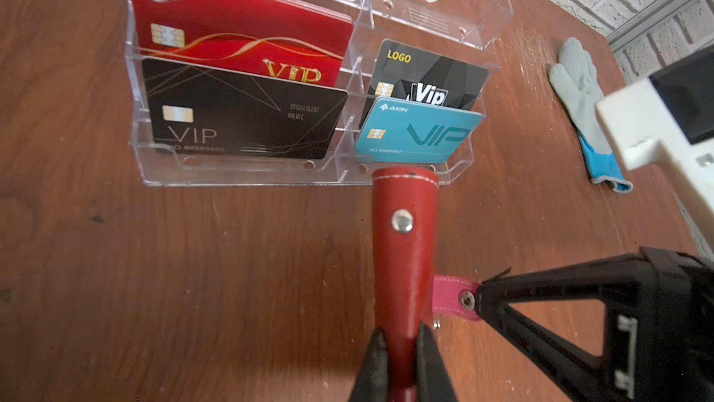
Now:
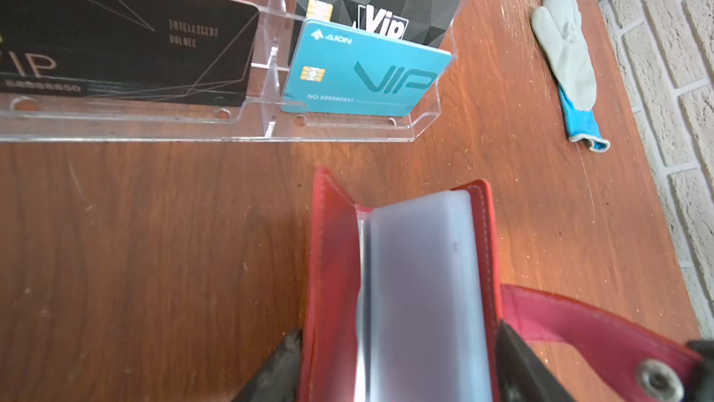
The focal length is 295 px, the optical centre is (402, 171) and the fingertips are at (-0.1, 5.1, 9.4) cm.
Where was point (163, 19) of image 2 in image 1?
[287, 103]
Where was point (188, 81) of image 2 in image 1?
[292, 142]
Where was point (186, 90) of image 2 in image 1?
[289, 148]
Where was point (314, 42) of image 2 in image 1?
[381, 112]
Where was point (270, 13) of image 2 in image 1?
[353, 95]
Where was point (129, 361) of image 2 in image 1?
[247, 350]
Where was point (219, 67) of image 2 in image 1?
[314, 131]
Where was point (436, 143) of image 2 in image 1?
[469, 186]
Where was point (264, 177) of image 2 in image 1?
[336, 213]
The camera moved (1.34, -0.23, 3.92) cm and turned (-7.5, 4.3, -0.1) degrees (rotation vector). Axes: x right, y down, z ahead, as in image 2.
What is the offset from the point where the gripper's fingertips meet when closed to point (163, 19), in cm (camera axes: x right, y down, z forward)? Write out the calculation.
In image 1: (287, 103)
Lens distortion: small
Without the rotation = (287, 103) rotated by (7.5, -4.3, 0.1) degrees = (255, 57)
Disparity in x = 255 - 163 = 92 px
Pixels from centre = 255 - 402 = -147 px
Depth = (focal length * move right - pixels from centre * move ahead) / disparity = (295 * 1.34 - (-147) * 3.92) / 92 = (395.3 - (-576.24)) / 92 = 971.54 / 92 = 10.6 cm
Right of the camera ≈ -8.6 cm
Down from the camera ≈ -5.1 cm
Offset = (right, down, depth) - fingertips = (-8.6, -5.1, 10.6) - (-0.1, 5.1, 9.4) = (-8.5, -10.2, 1.2) cm
Would the fingertips close on that exact spot? no
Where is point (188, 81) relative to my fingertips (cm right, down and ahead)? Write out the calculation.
In image 1: (292, 142)
Lens distortion: small
Without the rotation = (292, 142) rotated by (7.5, -4.3, 0.1) degrees = (263, 100)
Disparity in x = 263 - 188 = 75 px
Pixels from centre = 263 - 402 = -139 px
Depth = (focal length * move right - pixels from centre * move ahead) / disparity = (295 * 1.34 - (-139) * 3.92) / 75 = (395.3 - (-544.88)) / 75 = 940.18 / 75 = 12.5 cm
Right of the camera ≈ -9.1 cm
Down from the camera ≈ -3.6 cm
Offset = (right, down, depth) - fingertips = (-9.1, -3.6, 12.5) - (-0.1, 5.1, 9.4) = (-9.0, -8.7, 3.1) cm
Would the fingertips close on that exact spot? no
